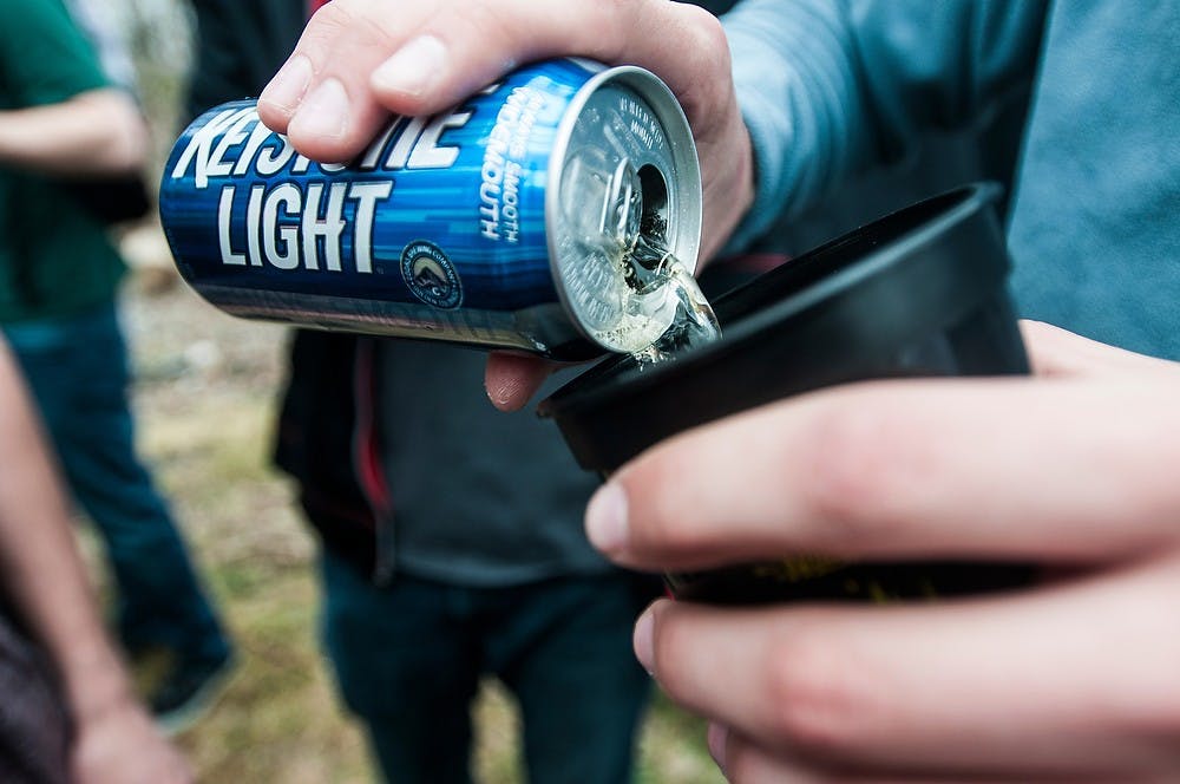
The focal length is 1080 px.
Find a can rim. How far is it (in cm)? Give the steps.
Pixel: (675, 145)
Endpoints: (588, 339), (644, 70)
Span in pixels = sqrt((644 - 588)**2 + (339 - 70)**2) = 275 px
Actual span ~ 5.7 cm
Depth = focal length * actual span / span in pixels = 1080 * 5.7 / 275 = 22.4 cm
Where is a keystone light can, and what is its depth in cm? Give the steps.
Pixel: (447, 215)
Endpoints: (169, 234), (697, 201)
Span in pixels = sqrt((697 - 169)**2 + (234 - 201)**2) = 529 px
Actual span ~ 10.9 cm
Depth = focal length * actual span / span in pixels = 1080 * 10.9 / 529 = 22.3 cm
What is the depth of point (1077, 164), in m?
0.23
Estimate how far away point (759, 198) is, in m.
0.29
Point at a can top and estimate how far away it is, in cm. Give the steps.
Pixel: (621, 203)
Endpoints: (611, 350), (630, 66)
Span in pixels = sqrt((630 - 611)**2 + (350 - 66)**2) = 285 px
Actual span ~ 5.9 cm
Depth = focal length * actual span / span in pixels = 1080 * 5.9 / 285 = 22.4 cm
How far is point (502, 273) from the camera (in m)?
0.21
